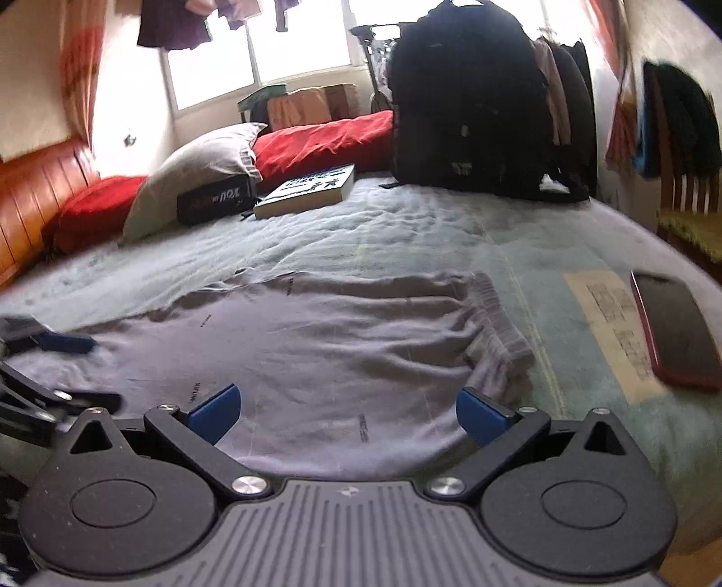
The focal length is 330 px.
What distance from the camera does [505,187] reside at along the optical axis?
52.9 cm

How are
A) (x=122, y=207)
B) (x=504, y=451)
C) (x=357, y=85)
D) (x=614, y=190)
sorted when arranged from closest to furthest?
(x=504, y=451)
(x=122, y=207)
(x=614, y=190)
(x=357, y=85)

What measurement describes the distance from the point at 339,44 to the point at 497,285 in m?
2.594

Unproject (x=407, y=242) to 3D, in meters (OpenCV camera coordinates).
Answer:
(0.068, -0.080, 0.387)

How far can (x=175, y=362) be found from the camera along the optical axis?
25.0cm

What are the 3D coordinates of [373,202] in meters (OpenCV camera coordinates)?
(0.040, -0.185, 0.556)

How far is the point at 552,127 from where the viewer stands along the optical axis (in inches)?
19.40

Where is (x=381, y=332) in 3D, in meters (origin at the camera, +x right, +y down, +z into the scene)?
(0.023, 0.015, 0.241)

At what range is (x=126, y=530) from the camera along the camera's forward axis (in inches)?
1.46

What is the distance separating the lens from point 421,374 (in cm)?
20.2

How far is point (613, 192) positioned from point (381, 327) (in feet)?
6.868

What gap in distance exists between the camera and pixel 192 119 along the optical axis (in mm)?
2261

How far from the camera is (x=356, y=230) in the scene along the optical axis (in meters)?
0.439

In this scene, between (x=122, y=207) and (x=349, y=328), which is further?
(x=122, y=207)

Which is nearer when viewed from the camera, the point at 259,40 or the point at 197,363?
the point at 197,363

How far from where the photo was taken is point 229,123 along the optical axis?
226.4 centimetres

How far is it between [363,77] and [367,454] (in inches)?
98.42

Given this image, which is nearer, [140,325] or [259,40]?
[140,325]

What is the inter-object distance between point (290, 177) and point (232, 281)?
1.968 feet

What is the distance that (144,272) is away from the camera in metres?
0.489

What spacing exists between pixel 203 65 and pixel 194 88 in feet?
0.727

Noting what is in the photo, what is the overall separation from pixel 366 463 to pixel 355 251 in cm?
26.1

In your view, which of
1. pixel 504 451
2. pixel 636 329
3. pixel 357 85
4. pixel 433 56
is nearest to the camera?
pixel 504 451
